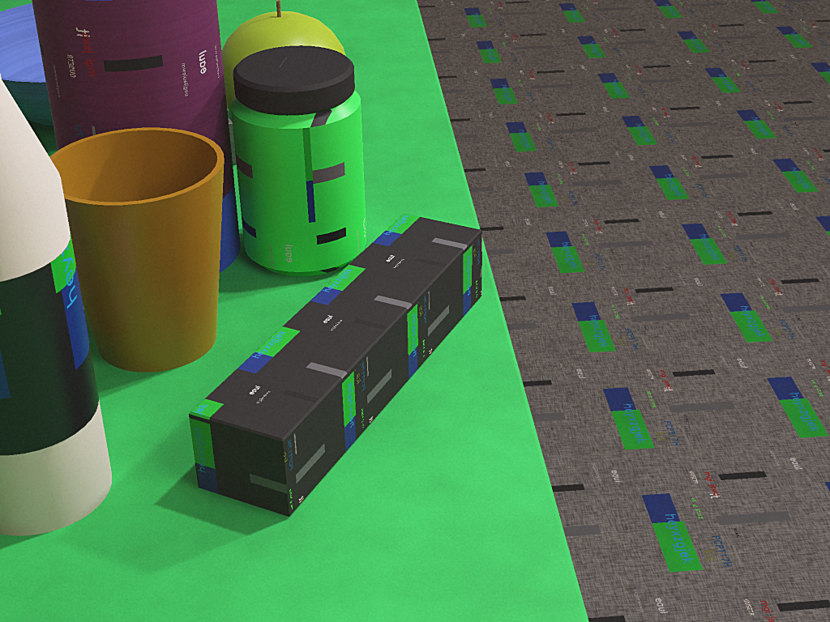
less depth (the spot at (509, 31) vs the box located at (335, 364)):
box located at (335, 364)
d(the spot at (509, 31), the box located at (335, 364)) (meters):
3.0
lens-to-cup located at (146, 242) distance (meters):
0.6
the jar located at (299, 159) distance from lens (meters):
0.7
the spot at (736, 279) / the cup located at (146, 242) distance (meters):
1.9
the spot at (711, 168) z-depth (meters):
2.7
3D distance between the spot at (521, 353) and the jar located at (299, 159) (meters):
1.5
